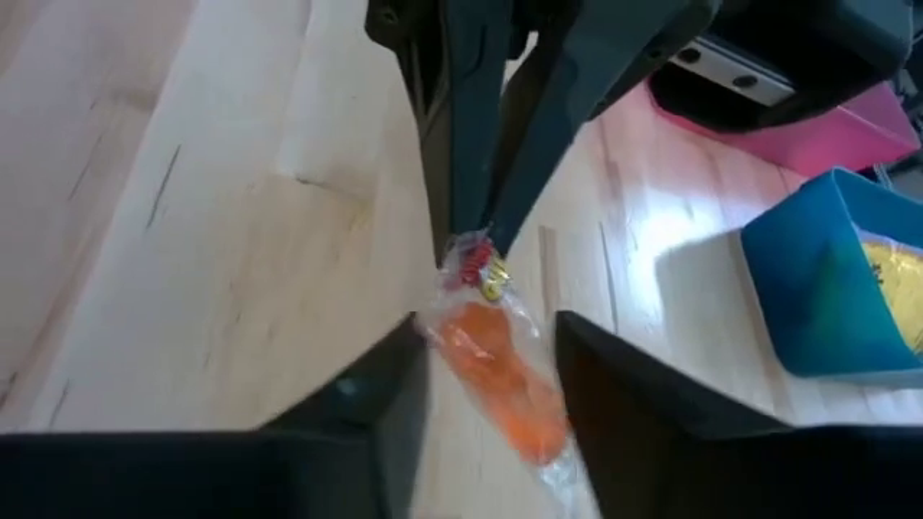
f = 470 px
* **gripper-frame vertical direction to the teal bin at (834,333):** down
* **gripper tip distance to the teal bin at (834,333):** 26 centimeters
